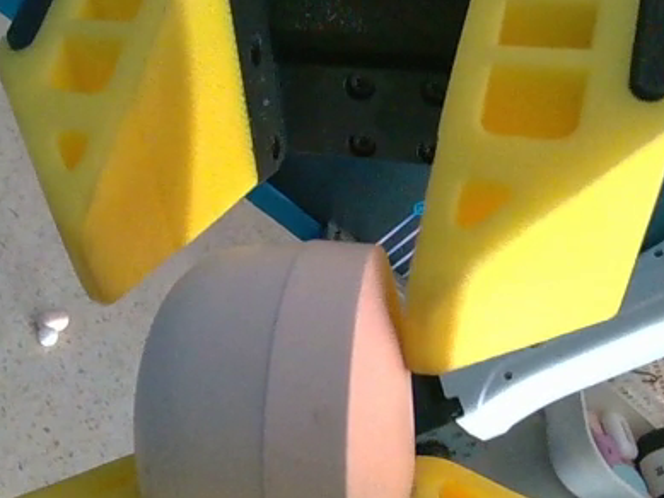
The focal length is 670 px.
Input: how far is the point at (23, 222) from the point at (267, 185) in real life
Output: About 0.318 metres.
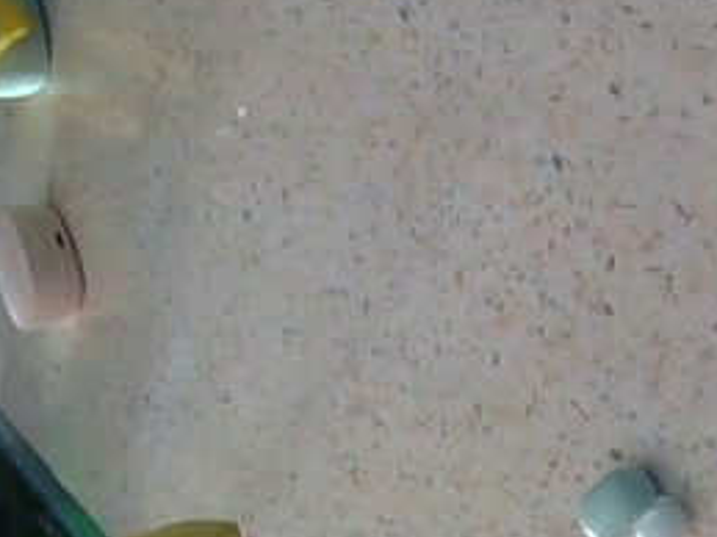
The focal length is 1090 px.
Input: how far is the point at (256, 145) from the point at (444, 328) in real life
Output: About 0.110 metres.
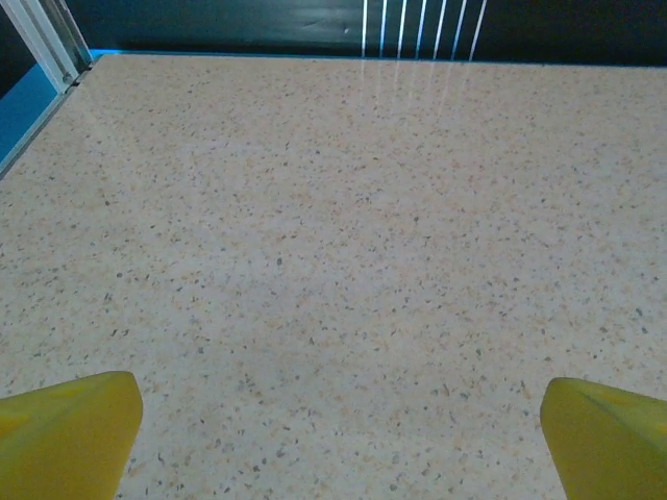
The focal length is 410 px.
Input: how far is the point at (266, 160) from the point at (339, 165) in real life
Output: About 0.056 metres.
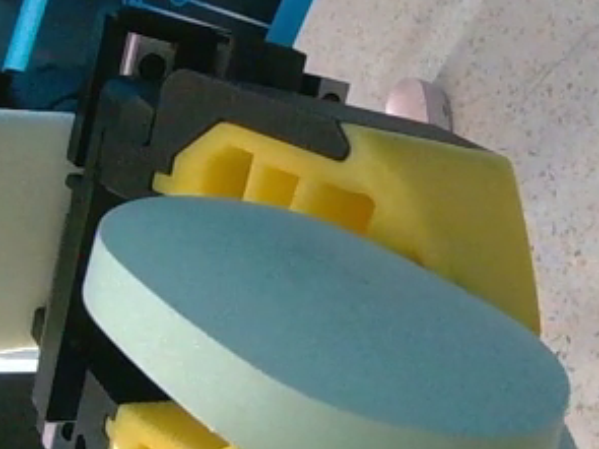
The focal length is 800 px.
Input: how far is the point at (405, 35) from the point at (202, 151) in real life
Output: About 0.467 metres.
